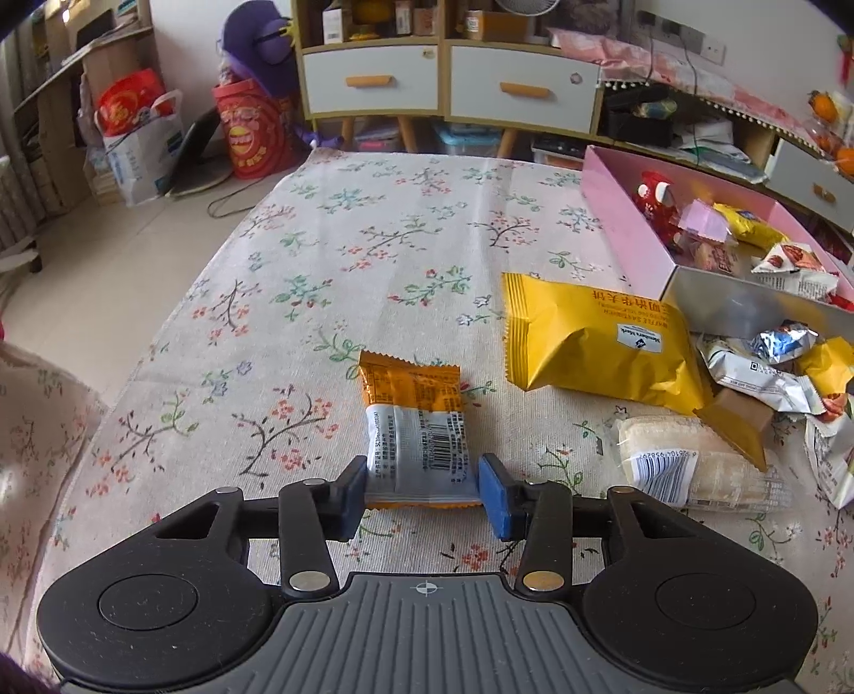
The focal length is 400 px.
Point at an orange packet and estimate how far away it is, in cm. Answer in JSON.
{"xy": [416, 430], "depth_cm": 14.5}
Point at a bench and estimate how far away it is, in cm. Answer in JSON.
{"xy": [330, 255], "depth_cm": 26.7}
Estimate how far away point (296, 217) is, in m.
0.305
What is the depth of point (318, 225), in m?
0.295
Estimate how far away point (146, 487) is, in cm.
15.5
